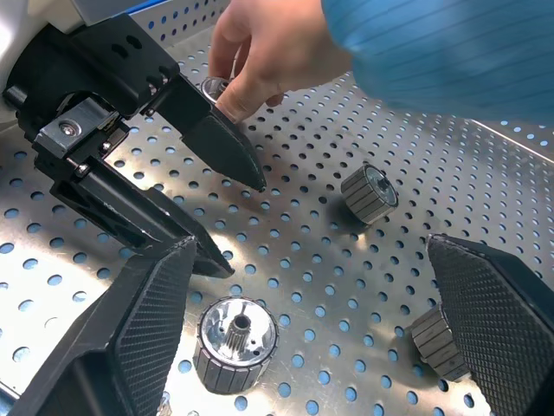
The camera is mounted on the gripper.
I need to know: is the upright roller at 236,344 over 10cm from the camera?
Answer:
yep
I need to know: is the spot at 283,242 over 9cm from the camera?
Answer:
yep
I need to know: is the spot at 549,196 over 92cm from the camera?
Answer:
nope
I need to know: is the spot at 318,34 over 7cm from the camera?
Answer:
yep
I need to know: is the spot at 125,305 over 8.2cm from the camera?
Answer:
nope
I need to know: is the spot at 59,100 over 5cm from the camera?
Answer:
yep
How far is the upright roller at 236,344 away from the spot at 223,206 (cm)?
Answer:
10.0cm
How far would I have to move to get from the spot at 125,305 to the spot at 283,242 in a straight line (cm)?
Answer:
16.6cm
